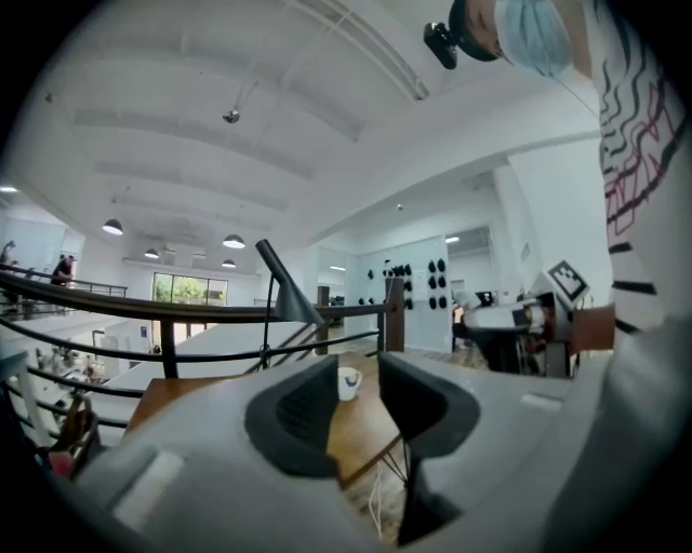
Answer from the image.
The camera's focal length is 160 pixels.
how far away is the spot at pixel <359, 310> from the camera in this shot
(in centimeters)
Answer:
Around 122.0 cm.
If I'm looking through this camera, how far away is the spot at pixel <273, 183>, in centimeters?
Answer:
It's about 342.4 cm away.
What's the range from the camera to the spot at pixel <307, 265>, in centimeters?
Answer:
The camera is 383.1 cm from the spot at pixel <307, 265>.
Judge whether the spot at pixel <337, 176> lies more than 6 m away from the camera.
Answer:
no
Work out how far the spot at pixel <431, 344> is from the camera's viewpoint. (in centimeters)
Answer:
Maybe 315.3 cm.
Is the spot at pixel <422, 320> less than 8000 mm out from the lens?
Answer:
yes
